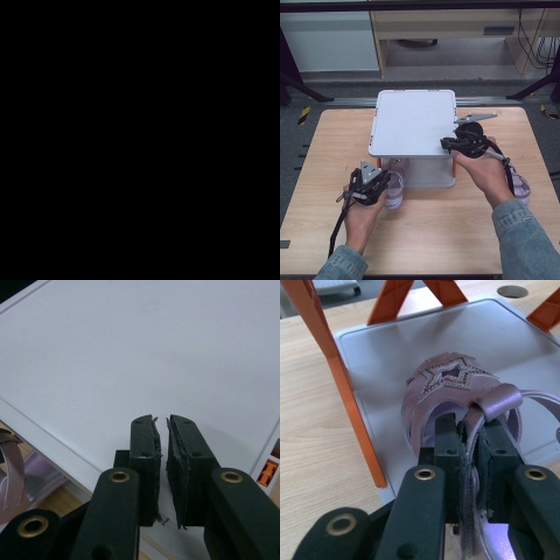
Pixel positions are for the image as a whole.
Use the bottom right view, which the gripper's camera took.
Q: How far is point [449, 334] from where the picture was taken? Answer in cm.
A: ~30 centimeters
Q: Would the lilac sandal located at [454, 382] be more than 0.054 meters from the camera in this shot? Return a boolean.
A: true
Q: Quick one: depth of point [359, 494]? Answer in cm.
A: ~19 centimeters
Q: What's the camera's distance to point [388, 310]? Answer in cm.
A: ~32 centimeters
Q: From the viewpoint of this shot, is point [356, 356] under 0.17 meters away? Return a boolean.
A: false
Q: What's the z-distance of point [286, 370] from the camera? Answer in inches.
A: ~12 inches
